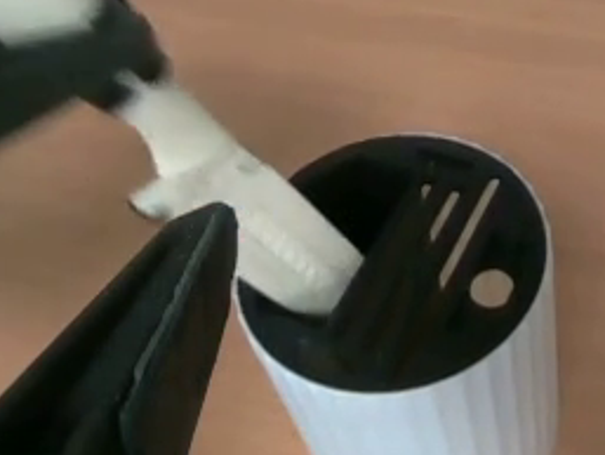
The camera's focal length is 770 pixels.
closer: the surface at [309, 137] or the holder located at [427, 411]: The holder located at [427, 411].
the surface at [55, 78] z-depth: 0.283 m.
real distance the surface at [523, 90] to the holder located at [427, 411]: 0.458 m.
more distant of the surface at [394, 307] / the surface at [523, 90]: The surface at [523, 90].
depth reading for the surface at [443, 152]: 0.378 m.
